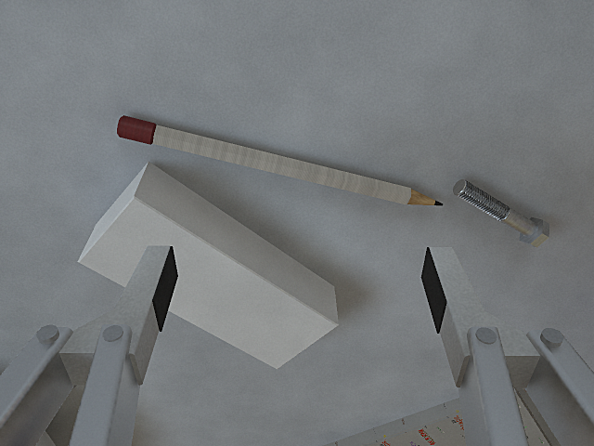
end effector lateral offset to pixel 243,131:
left: 1 inch
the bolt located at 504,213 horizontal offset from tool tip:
right: 4 inches
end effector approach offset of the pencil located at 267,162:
3 inches
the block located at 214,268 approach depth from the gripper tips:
2 inches
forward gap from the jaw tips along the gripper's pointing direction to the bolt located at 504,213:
3 inches
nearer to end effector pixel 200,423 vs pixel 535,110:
pixel 535,110
